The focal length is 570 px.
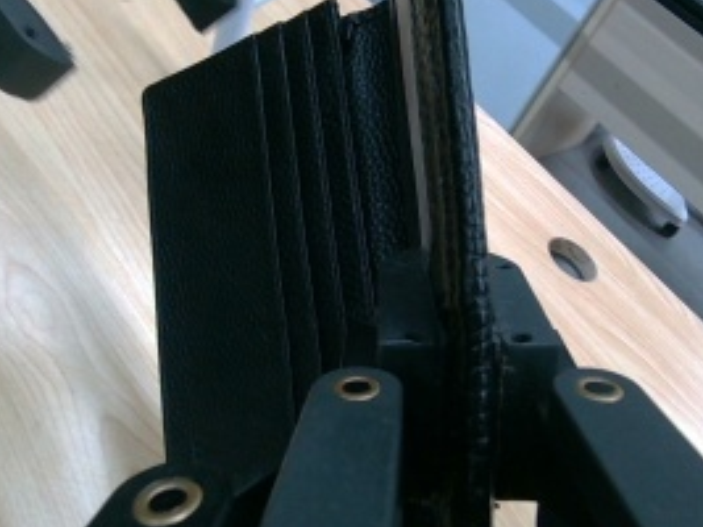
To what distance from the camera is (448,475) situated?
0.080m

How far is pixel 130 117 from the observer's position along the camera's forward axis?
15.70 inches

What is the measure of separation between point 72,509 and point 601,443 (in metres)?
0.239

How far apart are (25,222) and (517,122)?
57.85 inches

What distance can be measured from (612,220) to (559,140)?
0.309m

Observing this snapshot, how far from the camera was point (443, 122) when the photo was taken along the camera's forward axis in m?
0.080

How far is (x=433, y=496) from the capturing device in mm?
81

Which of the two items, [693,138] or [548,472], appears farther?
[693,138]

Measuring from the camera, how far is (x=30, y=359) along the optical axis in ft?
0.889

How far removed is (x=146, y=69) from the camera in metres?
0.439

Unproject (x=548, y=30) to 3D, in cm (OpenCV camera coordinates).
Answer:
(51.1, -60.4, 143.7)

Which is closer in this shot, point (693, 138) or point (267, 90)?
point (267, 90)

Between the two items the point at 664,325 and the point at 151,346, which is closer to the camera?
the point at 151,346

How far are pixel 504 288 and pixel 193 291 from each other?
0.123 meters

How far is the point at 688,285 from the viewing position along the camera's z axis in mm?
1605

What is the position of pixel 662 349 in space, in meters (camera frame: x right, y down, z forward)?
(0.251, 0.069, 0.444)

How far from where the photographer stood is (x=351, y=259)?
0.501 feet

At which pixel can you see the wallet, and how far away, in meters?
(275, 233), 0.170 meters
